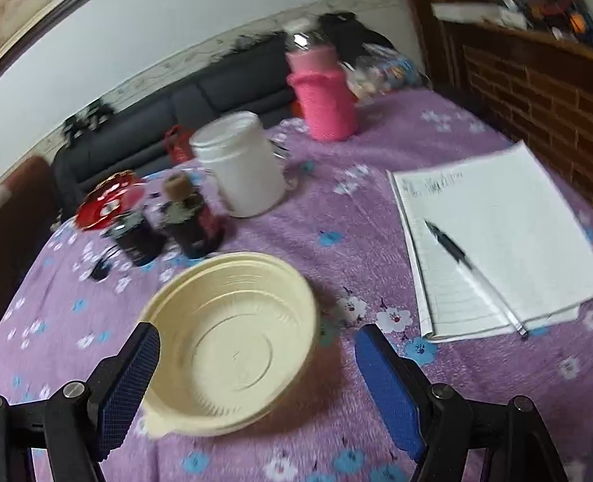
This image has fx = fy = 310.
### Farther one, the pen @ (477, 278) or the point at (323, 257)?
The point at (323, 257), I'd say.

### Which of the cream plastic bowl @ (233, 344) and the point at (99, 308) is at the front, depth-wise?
It looks like the cream plastic bowl @ (233, 344) is nearer.

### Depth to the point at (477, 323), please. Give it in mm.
It's 189 mm away.

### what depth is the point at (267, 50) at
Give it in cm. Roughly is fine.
Maybe 121 cm.

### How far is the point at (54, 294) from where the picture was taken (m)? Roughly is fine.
Its depth is about 0.38 m.

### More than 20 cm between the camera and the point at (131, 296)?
Yes

